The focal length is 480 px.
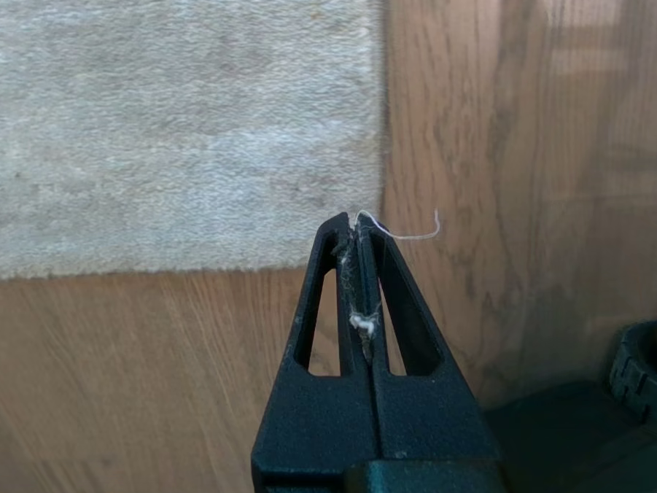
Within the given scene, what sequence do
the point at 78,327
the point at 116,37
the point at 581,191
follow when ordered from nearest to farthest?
the point at 116,37 < the point at 581,191 < the point at 78,327

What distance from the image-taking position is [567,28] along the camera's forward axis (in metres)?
0.388

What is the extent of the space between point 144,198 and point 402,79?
0.259m

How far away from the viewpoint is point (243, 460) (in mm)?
604

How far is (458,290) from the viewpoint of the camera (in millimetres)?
494

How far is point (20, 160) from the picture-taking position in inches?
17.01

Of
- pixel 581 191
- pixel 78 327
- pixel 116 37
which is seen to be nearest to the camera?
pixel 116 37

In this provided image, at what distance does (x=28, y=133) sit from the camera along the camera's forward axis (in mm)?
421

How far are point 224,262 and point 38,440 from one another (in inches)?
15.80

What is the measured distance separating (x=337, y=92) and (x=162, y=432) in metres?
0.465

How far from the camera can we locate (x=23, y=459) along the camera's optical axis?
621 millimetres

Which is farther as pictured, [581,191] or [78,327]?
[78,327]

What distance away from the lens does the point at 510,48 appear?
15.58 inches

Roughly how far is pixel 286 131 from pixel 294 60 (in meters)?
0.058

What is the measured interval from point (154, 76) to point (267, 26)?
105 mm

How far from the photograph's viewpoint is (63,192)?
0.444 meters

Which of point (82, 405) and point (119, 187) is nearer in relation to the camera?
point (119, 187)

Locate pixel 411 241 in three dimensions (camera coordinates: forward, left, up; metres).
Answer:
(0.472, -0.081, 0.004)

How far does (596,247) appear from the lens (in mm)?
469

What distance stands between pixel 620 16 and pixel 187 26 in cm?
34.5

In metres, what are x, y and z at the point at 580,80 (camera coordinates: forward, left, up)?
(0.405, -0.210, 0.139)

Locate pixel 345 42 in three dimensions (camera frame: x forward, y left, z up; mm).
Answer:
(384, -13, 164)

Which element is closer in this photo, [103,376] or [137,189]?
[137,189]
